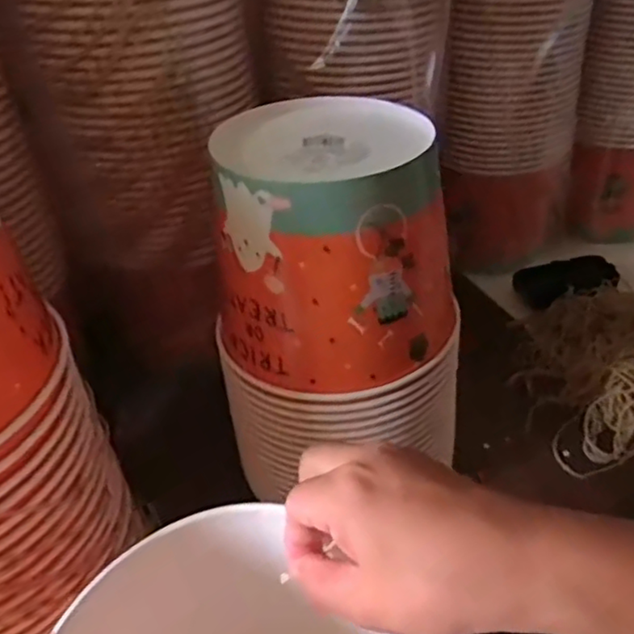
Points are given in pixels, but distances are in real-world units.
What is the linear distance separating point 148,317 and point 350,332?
276mm

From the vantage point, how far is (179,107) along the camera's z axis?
447 millimetres

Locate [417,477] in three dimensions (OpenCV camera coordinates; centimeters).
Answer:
(4.3, 6.7, 27.0)

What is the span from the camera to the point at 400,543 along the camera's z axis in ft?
0.825

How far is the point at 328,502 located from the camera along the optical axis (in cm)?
27.4

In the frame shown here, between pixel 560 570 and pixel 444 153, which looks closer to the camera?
pixel 560 570

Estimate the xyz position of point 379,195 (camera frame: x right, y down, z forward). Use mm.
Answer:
(36, -68, 354)

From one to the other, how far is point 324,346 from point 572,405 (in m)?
0.274

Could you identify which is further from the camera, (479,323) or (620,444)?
(479,323)

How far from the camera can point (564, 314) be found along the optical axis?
60.0 cm

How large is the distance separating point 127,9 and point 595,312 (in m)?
0.461

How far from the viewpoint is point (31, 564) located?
1.170 ft

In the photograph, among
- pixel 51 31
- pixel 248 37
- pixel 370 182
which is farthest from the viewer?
pixel 248 37

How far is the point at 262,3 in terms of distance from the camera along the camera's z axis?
470 mm

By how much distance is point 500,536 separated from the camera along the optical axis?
24.8 centimetres

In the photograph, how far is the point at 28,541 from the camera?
1.155ft

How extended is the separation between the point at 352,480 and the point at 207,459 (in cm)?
39.5

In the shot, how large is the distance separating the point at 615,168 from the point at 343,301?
1.547 feet

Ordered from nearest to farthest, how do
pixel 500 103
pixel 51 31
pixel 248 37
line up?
pixel 51 31, pixel 248 37, pixel 500 103

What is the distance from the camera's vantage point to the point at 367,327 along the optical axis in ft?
1.191

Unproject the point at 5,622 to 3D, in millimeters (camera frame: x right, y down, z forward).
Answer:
(-152, 151, 353)

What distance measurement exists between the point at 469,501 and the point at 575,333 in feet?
1.189
